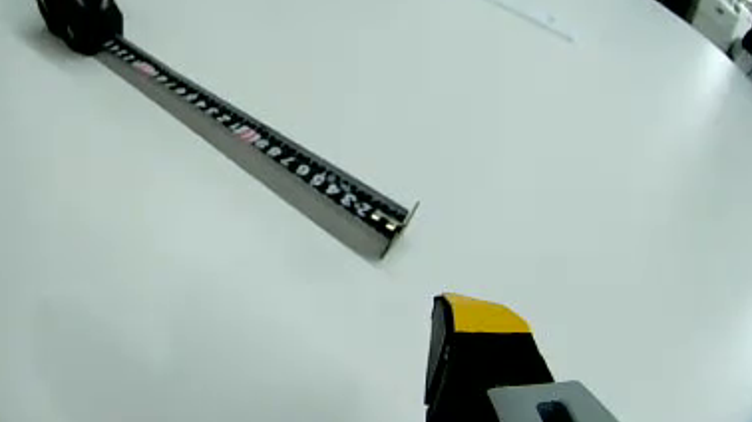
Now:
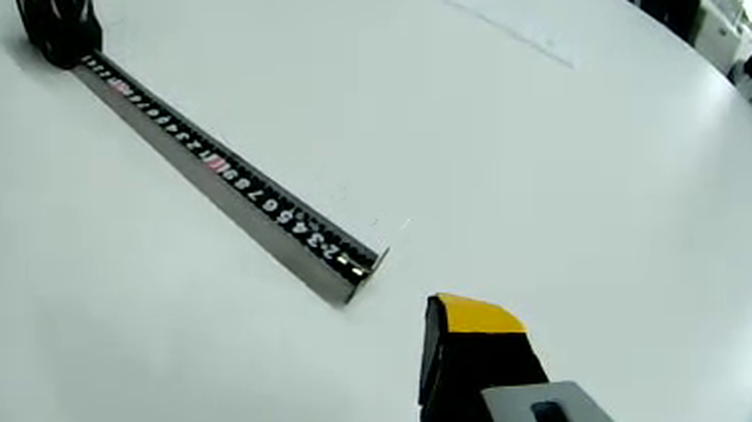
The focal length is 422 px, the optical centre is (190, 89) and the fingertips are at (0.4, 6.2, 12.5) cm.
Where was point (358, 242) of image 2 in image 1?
[388, 199]
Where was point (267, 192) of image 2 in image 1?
[299, 158]
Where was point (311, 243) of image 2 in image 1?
[344, 203]
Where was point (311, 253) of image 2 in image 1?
[345, 211]
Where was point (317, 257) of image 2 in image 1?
[351, 215]
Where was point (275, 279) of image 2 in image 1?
[306, 241]
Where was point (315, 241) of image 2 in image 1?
[348, 201]
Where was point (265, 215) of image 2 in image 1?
[299, 179]
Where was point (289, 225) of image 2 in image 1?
[322, 187]
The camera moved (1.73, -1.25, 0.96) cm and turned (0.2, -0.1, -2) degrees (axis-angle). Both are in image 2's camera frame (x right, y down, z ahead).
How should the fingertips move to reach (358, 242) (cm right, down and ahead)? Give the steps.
Same point in image 1: (388, 199)
Lens distortion: too large to triangulate
Estimated depth ≈ 17.5 cm
Right of the camera ≈ 7.8 cm
Down from the camera ≈ 7.1 cm
Offset = (right, down, depth) - fingertips = (7.8, 7.1, 17.5) - (0.4, 6.2, 12.5) = (7.4, 0.9, 5.0) cm
Would the fingertips close on that exact spot? no
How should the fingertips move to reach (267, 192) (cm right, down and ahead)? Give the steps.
Same point in image 1: (299, 158)
Lens distortion: small
Without the rotation = (299, 158) rotated by (-0.2, 0.1, 2) degrees = (297, 163)
Disparity in x = 297 - 267 = 30 px
Pixels from centre = 297 - 190 = 107 px
Depth = (focal length * move right - pixels from centre * move ahead) / disparity = (422 * 1.73 - 107 * 0.96) / 30 = (730.06 - 102.72) / 30 = 627.34 / 30 = 20.9 cm
Right of the camera ≈ 3.9 cm
Down from the camera ≈ 5.3 cm
Offset = (right, down, depth) - fingertips = (3.9, 5.3, 20.9) - (0.4, 6.2, 12.5) = (3.5, -0.9, 8.4) cm
Would the fingertips close on that exact spot? no
